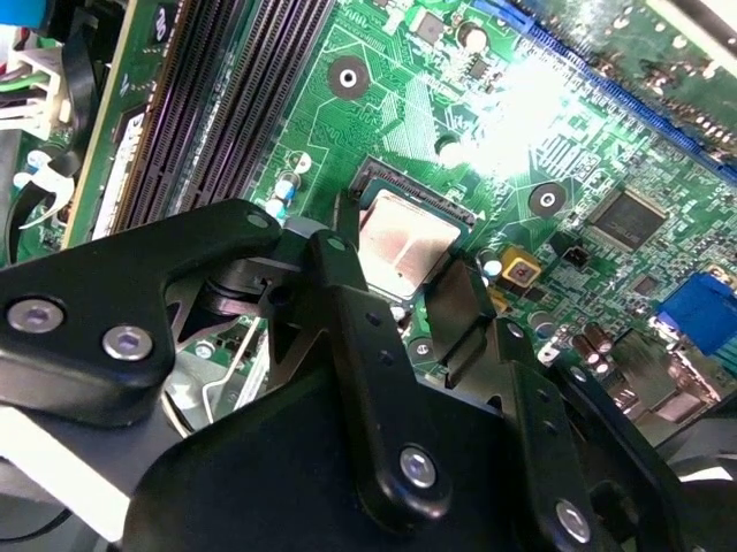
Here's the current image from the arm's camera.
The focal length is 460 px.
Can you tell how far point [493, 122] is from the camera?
13.8 centimetres.

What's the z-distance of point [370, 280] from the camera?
15.6 centimetres.

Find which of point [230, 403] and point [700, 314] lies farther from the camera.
Point [230, 403].

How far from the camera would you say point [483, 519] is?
6.9 centimetres.

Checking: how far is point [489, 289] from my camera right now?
16.5 centimetres.

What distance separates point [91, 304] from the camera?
6.7 centimetres.

